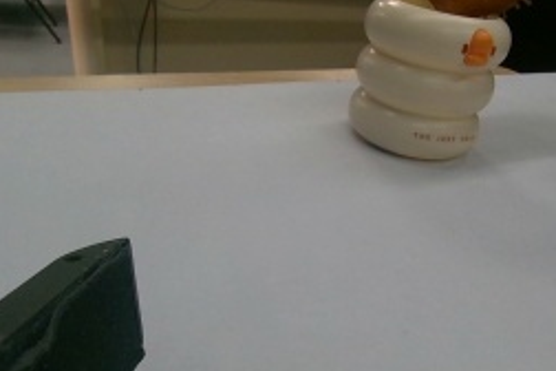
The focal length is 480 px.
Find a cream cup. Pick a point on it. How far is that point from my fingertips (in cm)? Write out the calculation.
Where the fingertips would meet: at (364, 255), depth ≈ 11.2 cm
Cream cup: at (433, 93), depth ≈ 32.3 cm
Ahead = object depth - fingertip depth = 32.3 - 11.2 = 21.1 cm
Right of the fingertips ≈ 6.5 cm
Down from the fingertips ≈ -10.6 cm
Straight-line distance = √(ahead² + right² + down²) = √(21.1² + 6.5² + (-10.6)²) = 24.5 cm
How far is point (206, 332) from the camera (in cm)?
19.1
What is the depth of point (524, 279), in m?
0.252
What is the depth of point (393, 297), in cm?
22.5
